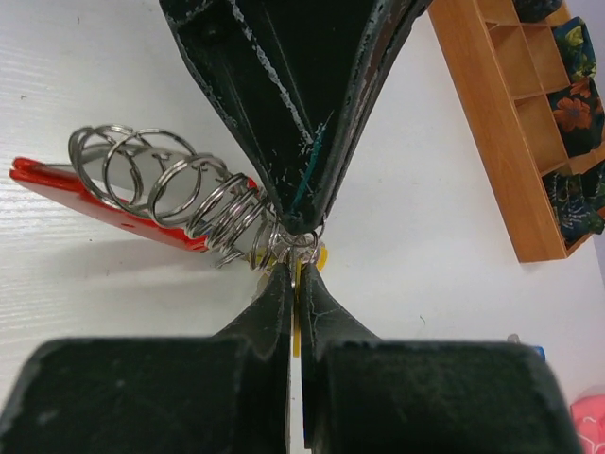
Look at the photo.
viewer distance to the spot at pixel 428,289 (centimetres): 32
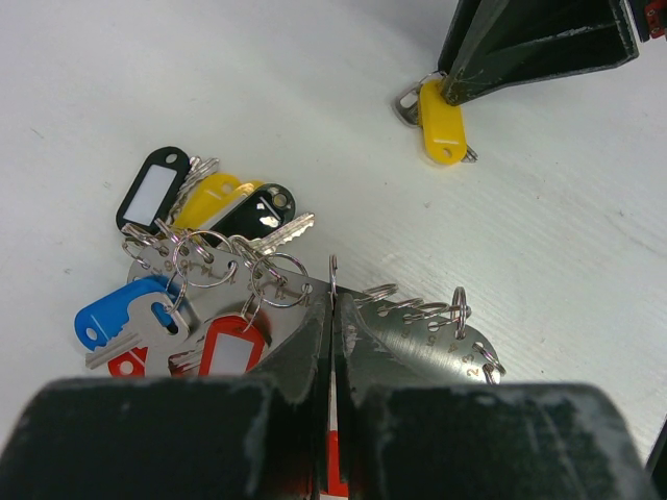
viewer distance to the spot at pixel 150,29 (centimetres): 21
